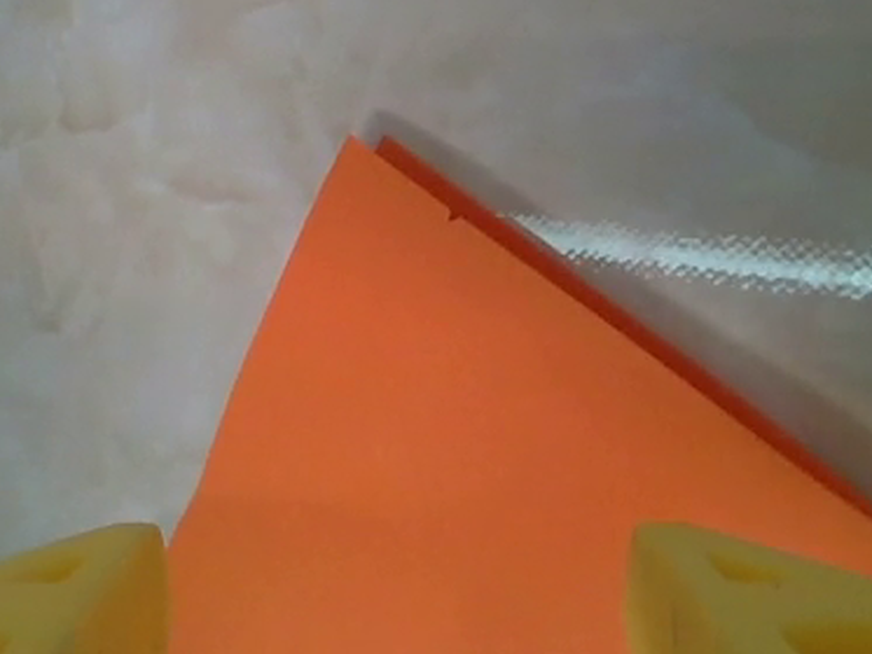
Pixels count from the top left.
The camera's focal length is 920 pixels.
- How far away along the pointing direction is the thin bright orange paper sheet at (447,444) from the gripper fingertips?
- 1.8 inches forward.
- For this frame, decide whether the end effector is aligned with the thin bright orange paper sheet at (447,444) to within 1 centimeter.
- no
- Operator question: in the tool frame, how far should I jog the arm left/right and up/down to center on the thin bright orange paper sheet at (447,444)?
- 0.3 inches right, 0.9 inches down.
